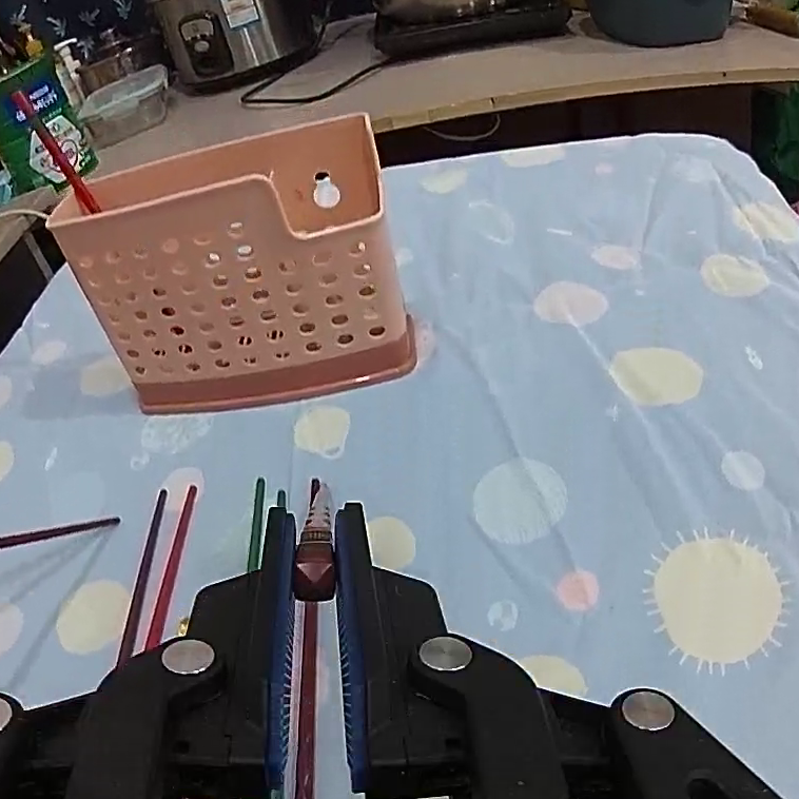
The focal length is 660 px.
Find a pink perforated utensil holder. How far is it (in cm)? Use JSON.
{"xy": [234, 289], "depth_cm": 35.4}
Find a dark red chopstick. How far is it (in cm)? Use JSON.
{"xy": [140, 588], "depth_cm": 31.9}
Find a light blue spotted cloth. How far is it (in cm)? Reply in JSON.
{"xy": [667, 455], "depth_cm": 28.7}
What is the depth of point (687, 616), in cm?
22.7
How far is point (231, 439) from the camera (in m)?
0.388
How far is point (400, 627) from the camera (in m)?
0.082
